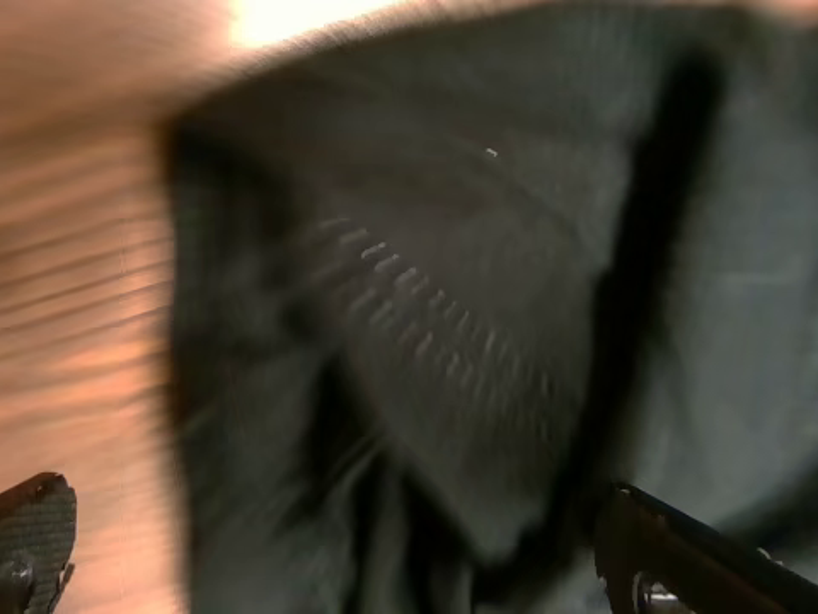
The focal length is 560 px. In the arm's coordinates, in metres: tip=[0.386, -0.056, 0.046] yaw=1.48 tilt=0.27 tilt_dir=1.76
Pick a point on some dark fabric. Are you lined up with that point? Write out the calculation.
Dark fabric: pixel (529, 214)
Where the gripper would land: (282, 361)
Error right in the image ≈ 0.067 m
Error up in the image ≈ 0.035 m
Image right, in the arm's axes = (cos(yaw), sin(yaw)) = (cos(1.48), sin(1.48)) = (0.091, 0.996)
Image up, in the arm's axes = (-sin(yaw), cos(yaw)) = (-0.996, 0.091)
Move = error right × image right + error up × image up = 0.067 × (0.091, 0.996) + 0.035 × (-0.996, 0.091) = (-0.029, 0.070) m
Goal = tip + move = (0.386, -0.056) + (-0.029, 0.070) = (0.357, 0.014) m
Distance to move = √((-0.029)² + 0.070²) = 0.076 m
Lined up (within 0.02 m)? 0.076 ≥ 0.02, so no
